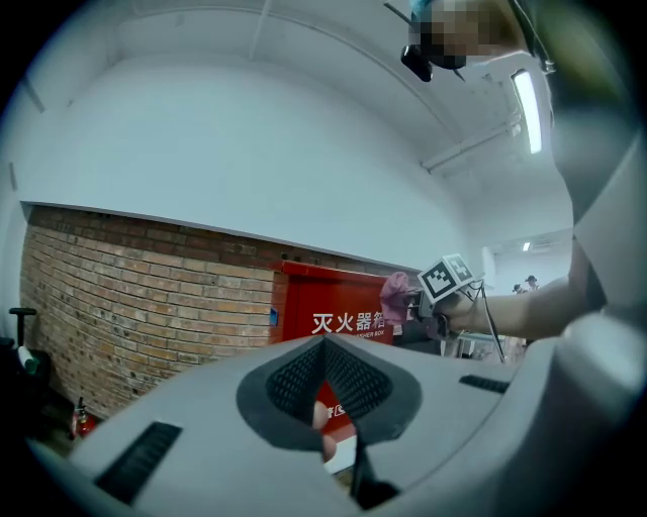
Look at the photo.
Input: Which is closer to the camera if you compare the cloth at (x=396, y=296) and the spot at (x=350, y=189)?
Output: the cloth at (x=396, y=296)
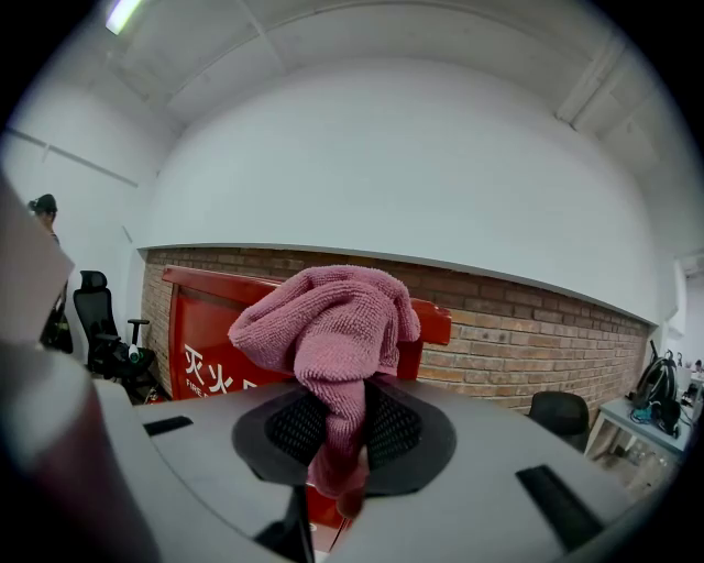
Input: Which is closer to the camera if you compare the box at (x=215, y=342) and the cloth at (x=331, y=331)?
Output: the cloth
